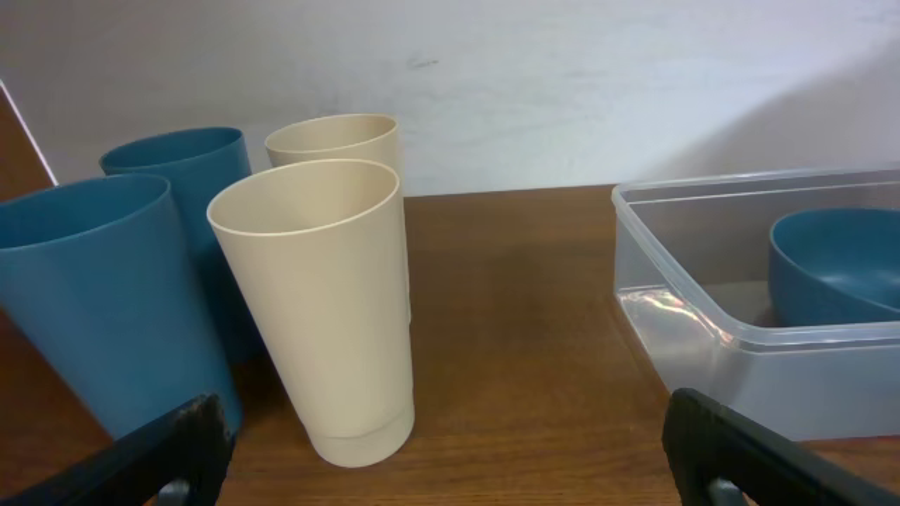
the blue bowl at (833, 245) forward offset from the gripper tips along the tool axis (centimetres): 25.9
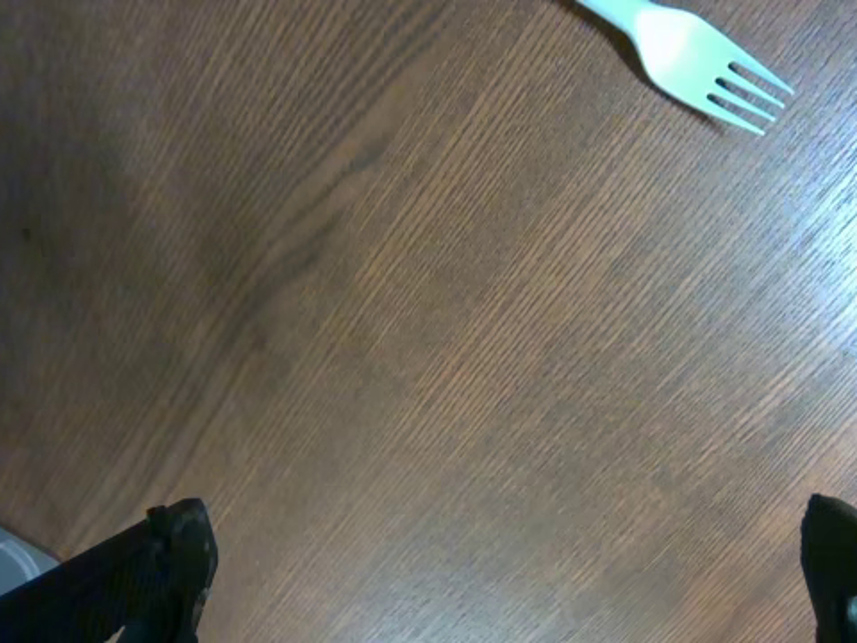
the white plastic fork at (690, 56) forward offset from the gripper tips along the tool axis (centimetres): 15.4
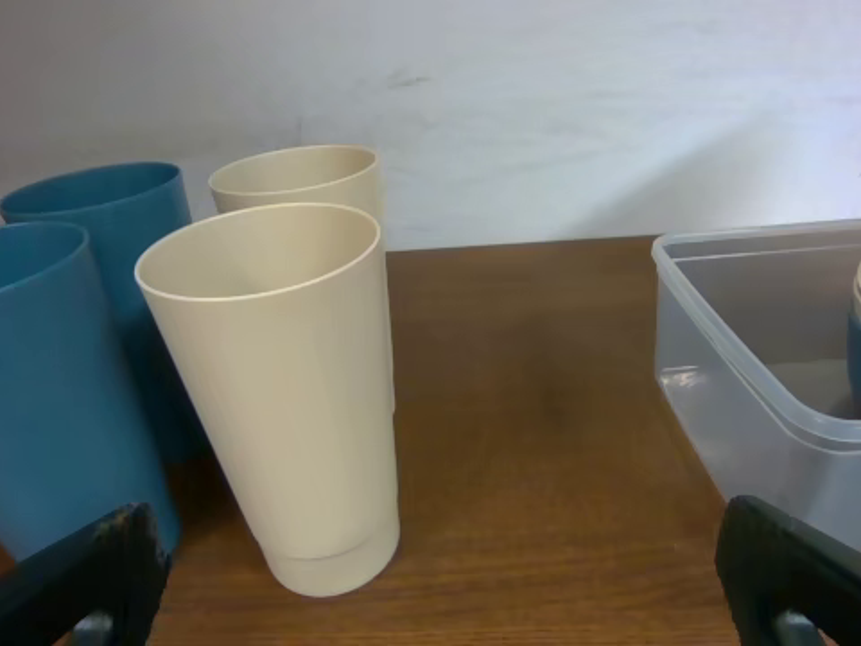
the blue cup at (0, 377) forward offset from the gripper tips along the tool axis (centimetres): 10.9
